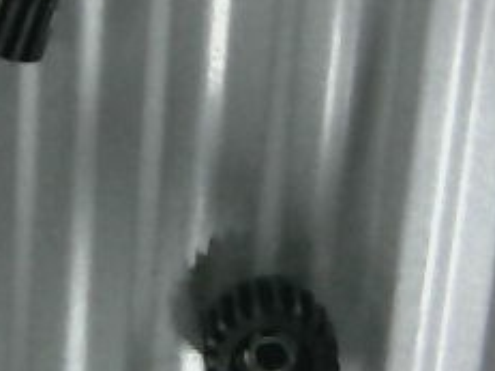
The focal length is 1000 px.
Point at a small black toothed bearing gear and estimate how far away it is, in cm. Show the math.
Position in the image: (268, 344)
Endpoints: (204, 356), (334, 345)
Span in pixels = sqrt((334 - 204)^2 + (356 - 345)^2) = 130 px
Real span: about 2.1 cm
Depth = focal length * real span / span in pixels = 1000 * 2.1 / 130 = 16.2 cm
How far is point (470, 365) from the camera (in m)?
0.170
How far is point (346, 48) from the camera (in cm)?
15.9
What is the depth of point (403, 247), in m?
0.166
